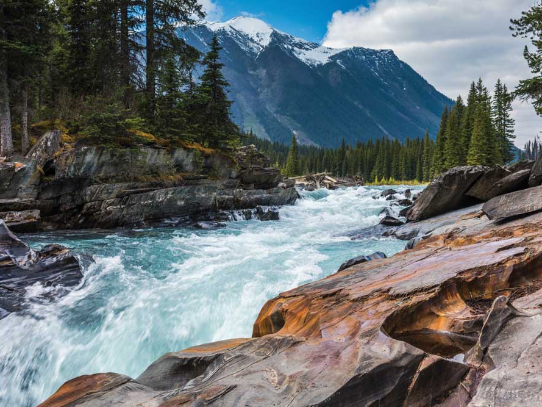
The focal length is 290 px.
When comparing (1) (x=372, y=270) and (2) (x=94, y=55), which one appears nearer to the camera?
(1) (x=372, y=270)

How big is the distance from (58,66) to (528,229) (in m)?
25.4

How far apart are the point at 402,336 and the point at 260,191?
2098 cm

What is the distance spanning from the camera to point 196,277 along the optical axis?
30.7ft

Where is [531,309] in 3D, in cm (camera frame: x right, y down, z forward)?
(286, 117, 338)

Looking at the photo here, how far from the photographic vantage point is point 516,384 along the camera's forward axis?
90.8 inches

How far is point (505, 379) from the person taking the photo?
238 cm

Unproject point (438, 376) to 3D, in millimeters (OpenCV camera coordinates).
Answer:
(1489, 1545, 2703)

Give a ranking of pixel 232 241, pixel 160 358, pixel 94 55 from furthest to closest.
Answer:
pixel 94 55, pixel 232 241, pixel 160 358

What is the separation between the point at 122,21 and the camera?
1791 cm

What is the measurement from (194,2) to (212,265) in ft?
62.3

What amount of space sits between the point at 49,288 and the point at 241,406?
759cm

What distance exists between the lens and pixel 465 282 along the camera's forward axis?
4349mm

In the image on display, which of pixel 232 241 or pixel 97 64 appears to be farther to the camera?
pixel 97 64

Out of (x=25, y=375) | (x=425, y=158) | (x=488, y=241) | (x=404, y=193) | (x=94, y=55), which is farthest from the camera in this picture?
(x=425, y=158)

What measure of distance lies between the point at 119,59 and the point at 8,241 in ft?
46.7

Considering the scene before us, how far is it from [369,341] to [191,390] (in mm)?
2003

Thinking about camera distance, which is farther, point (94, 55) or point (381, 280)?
point (94, 55)

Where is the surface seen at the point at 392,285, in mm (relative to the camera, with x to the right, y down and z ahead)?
(1913, 1305, 4754)

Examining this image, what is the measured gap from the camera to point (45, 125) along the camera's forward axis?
55.2ft

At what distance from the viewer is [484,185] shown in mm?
14278

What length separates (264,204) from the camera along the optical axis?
24.4 meters

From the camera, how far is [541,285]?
4041 mm
